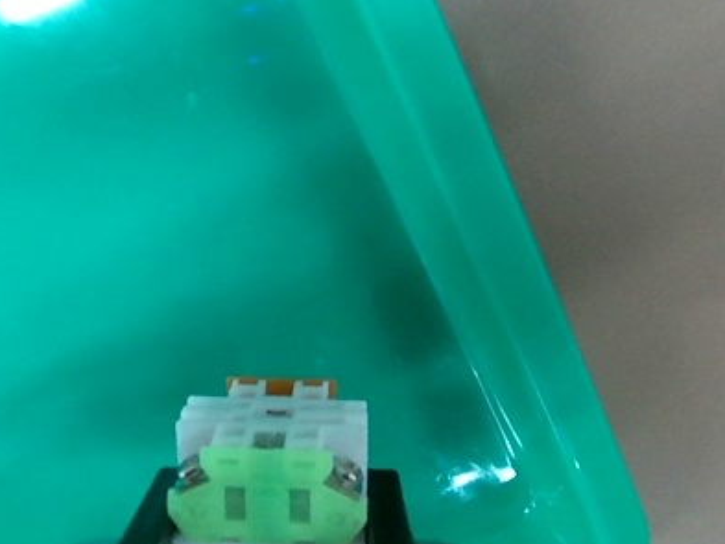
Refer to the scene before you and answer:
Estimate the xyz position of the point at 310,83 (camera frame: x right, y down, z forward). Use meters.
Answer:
(-0.012, -0.045, 0.169)

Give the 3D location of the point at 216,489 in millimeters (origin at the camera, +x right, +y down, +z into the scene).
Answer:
(-27, 39, 130)

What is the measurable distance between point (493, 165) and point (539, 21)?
0.044m

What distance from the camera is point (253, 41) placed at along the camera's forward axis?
164mm

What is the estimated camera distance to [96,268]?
18.0cm

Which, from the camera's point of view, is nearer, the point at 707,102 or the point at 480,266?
the point at 480,266

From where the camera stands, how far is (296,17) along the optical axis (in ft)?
0.534

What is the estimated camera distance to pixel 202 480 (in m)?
0.130

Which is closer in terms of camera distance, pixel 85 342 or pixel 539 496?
pixel 85 342

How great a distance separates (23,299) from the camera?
18.1cm

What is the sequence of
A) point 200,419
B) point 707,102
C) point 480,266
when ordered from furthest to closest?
point 707,102, point 480,266, point 200,419

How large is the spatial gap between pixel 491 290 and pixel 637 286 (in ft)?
0.194

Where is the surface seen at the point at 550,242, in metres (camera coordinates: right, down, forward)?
(0.050, -0.008, 0.194)

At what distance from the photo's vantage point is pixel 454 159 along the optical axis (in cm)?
15.2

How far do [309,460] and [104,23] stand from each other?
108 millimetres

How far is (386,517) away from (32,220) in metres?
0.111

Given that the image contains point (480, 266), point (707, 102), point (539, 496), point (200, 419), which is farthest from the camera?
point (539, 496)

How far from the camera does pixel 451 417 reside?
20.9cm

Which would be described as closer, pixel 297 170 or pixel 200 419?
pixel 200 419

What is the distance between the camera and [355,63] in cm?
16.2

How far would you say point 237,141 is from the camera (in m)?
0.172

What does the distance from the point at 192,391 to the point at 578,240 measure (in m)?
0.112

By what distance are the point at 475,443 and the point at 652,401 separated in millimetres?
54
